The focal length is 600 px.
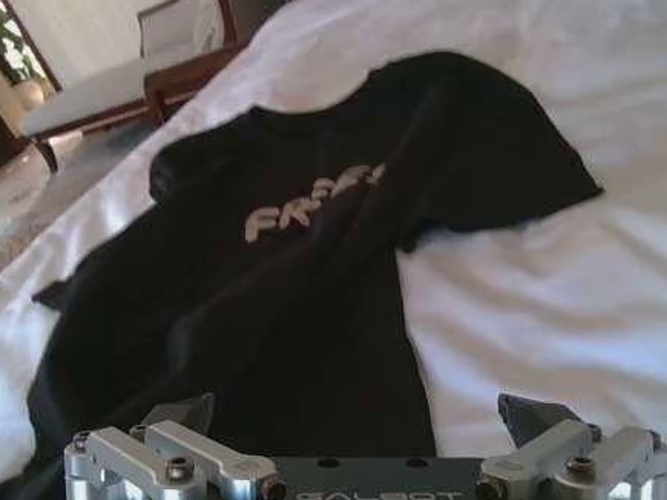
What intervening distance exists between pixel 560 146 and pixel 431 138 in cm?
11.3

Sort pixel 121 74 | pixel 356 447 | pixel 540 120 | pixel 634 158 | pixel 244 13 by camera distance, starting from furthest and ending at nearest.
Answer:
pixel 121 74 → pixel 244 13 → pixel 540 120 → pixel 634 158 → pixel 356 447

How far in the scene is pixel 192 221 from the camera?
0.597 meters

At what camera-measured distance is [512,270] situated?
1.351 ft

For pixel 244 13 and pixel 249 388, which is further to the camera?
pixel 244 13

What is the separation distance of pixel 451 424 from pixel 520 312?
0.092 m

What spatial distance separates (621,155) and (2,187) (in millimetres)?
4424

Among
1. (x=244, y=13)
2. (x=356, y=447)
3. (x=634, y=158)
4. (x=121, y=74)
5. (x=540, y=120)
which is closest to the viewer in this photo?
(x=356, y=447)

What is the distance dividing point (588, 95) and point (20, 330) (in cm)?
58.6

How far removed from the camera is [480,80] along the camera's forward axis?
61.2 centimetres

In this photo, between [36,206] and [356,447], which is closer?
[356,447]

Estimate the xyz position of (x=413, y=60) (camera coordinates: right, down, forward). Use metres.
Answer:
(0.085, -0.204, 0.652)

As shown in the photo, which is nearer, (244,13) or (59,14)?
(244,13)

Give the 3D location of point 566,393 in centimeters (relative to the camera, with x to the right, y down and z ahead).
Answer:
(12.1, 7.5, 31.0)

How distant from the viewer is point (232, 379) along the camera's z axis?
38.5 centimetres

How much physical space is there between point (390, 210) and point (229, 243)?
18.2 cm

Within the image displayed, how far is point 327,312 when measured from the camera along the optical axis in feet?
1.410

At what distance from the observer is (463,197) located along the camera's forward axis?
0.483 meters

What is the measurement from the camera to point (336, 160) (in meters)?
0.648

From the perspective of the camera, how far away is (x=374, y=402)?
34.9 cm

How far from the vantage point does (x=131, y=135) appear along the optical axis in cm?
394.5

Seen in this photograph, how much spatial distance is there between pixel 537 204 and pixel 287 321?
0.209m

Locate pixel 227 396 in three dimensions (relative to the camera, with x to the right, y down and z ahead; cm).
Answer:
(-6.8, 9.4, 38.2)
